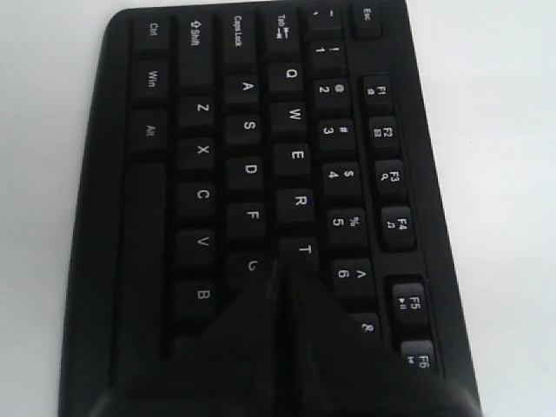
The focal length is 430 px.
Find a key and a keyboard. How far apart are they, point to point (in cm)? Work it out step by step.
Key: pixel (195, 48), depth: about 18.5 cm
Keyboard: pixel (257, 130), depth: about 17.2 cm
Gap in the image plane: about 4.6 cm
Depth gap = 18.5 - 17.2 = 1.3 cm
Distance = sqrt(gap in the image plane^2 + depth gap^2) = sqrt(4.6^2 + 1.3^2) = 4.8 cm
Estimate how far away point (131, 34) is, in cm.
19.2
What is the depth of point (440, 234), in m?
0.160
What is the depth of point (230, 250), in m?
0.159
